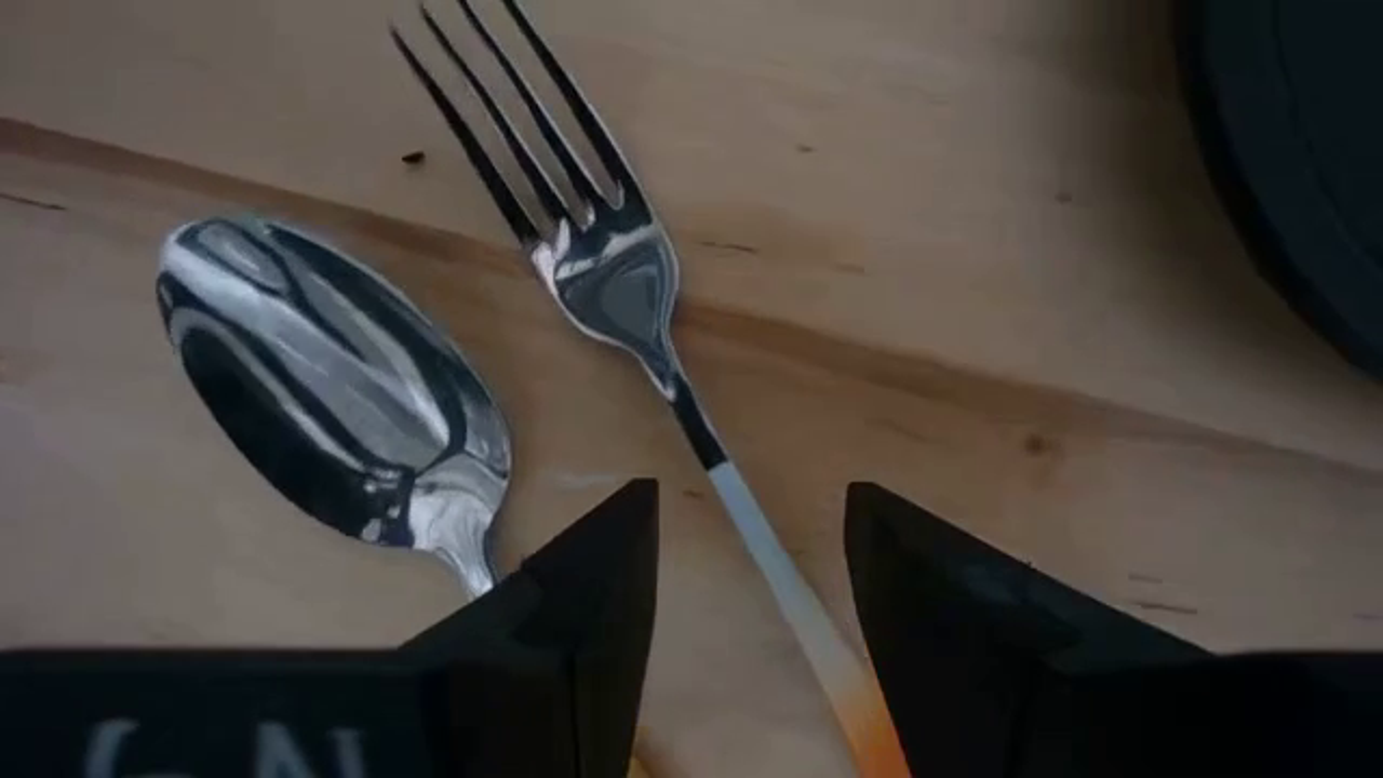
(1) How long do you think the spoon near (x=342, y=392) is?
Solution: 64 millimeters
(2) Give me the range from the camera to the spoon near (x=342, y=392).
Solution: 106 millimeters
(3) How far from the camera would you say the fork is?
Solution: 111 millimeters
